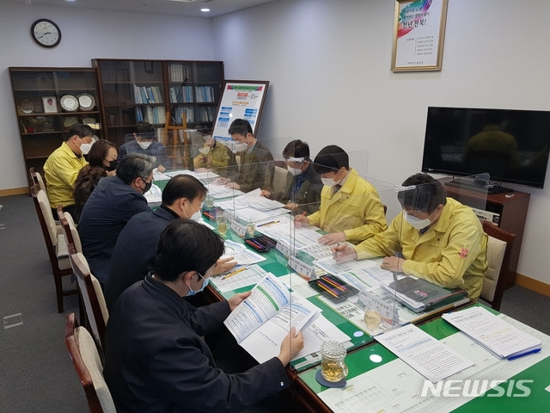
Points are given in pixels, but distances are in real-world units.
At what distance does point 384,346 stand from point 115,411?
0.86 meters

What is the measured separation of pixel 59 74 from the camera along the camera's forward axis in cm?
571

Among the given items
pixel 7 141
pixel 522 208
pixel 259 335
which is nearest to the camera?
pixel 259 335

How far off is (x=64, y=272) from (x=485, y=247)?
2681 mm

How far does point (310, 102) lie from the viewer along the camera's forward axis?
16.6 feet

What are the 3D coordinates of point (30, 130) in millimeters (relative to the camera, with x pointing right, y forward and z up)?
(-3560, 5699, 1107)

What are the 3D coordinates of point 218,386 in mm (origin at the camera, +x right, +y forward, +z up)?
(-158, 1102, -507)

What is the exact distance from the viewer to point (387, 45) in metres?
3.93

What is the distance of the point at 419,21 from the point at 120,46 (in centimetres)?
468

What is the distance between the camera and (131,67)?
241 inches

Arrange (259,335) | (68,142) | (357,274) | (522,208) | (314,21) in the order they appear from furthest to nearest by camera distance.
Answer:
(314,21) > (68,142) > (522,208) > (357,274) > (259,335)

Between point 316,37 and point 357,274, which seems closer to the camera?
point 357,274

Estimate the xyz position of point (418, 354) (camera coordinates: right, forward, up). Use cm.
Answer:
(48, 131, -49)

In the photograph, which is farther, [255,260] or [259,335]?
[255,260]

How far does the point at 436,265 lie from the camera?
1.78 meters

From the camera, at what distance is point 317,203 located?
2436 millimetres

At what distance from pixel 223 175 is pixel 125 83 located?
3.56m

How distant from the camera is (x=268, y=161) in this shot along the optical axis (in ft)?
12.3

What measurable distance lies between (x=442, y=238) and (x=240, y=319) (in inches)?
40.6

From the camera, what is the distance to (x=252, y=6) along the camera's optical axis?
18.9 ft

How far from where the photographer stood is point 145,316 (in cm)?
111

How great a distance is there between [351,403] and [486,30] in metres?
3.17

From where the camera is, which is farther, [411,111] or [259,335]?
[411,111]
